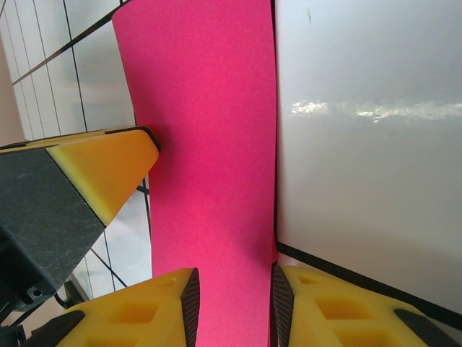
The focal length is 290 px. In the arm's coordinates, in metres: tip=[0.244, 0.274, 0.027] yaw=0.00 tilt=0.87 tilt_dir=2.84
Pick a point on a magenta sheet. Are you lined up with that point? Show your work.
Magenta sheet: at (198, 58)
Spot straight below the gripper: (269, 264)
Offset right in the image ≈ -0.035 m
Offset up in the image ≈ 0.075 m
Image right, in the arm's axes = (cos(yaw), sin(yaw)) = (cos(0.00), sin(0.00)) = (1.000, 0.000)
Image up, in the arm's axes = (-sin(yaw), cos(yaw)) = (0.000, 1.000)
Move = offset right · image right + offset up · image up = -0.035 · (1.000, 0.000) + 0.075 · (0.000, 1.000) = (-0.035, 0.075) m
New position = tip + move = (0.244, 0.274) + (-0.035, 0.075) = (0.209, 0.349) m
Distance to move = √((-0.035)² + 0.075²) = 0.083 m
Lined up (within 0.02 m)? 0.083 ≥ 0.02, so no
